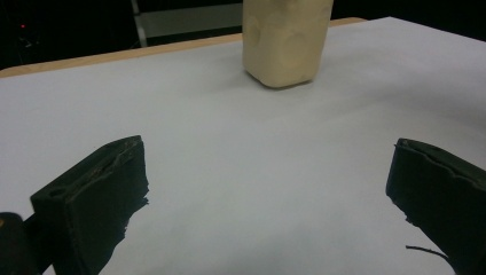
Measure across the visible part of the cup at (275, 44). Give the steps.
Actual size ≈ 9.6 cm
Opposite edges: (243, 44), (323, 44)
Size in the image = 323 − 243 = 80 px
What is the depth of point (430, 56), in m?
0.409
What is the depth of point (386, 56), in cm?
40.4
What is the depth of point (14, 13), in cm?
135.0
